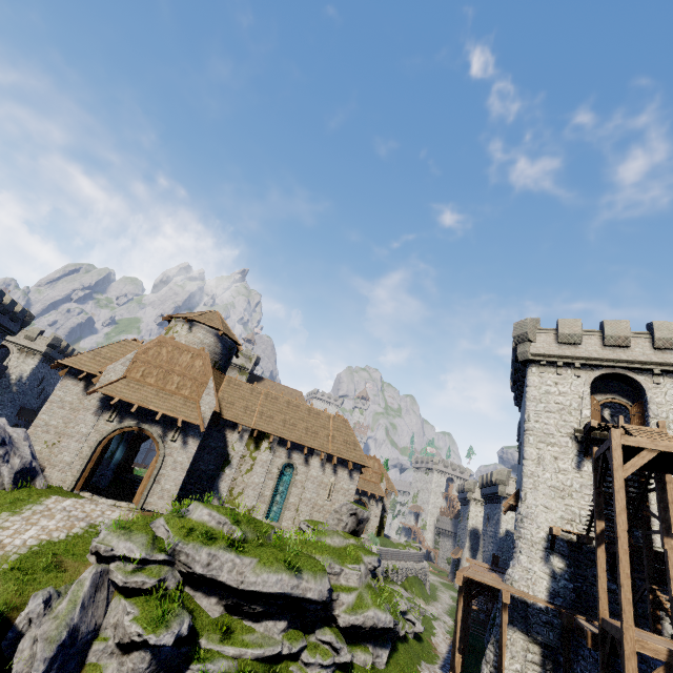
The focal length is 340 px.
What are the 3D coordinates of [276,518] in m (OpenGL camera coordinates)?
(-4.13, -12.47, -23.00)

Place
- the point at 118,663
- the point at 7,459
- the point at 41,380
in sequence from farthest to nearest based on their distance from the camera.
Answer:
the point at 41,380, the point at 7,459, the point at 118,663

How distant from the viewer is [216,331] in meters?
25.5

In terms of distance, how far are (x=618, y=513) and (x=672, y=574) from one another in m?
3.85

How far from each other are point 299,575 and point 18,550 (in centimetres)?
1026

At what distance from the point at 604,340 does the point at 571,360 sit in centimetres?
227

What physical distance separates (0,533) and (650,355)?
110 feet

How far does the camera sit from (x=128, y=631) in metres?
10.7

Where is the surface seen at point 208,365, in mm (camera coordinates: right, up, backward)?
(-8074, -1828, -21266)

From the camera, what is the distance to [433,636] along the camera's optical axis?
25.9 metres

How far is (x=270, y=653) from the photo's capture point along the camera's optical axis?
13367mm

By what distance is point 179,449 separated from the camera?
63.3ft

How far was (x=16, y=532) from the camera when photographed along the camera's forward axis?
41.0 feet

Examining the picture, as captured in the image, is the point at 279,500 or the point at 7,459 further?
the point at 279,500

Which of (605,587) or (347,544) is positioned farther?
(347,544)

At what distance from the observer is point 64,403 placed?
20.5 metres

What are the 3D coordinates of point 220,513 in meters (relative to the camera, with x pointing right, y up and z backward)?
(-5.17, -7.89, -14.98)

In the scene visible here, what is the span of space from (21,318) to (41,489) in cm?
3458

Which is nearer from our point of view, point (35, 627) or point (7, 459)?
point (35, 627)

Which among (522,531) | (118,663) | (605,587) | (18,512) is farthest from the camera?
(522,531)

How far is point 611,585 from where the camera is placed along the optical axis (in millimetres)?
17000

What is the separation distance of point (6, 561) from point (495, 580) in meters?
22.3

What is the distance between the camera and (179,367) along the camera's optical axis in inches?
814
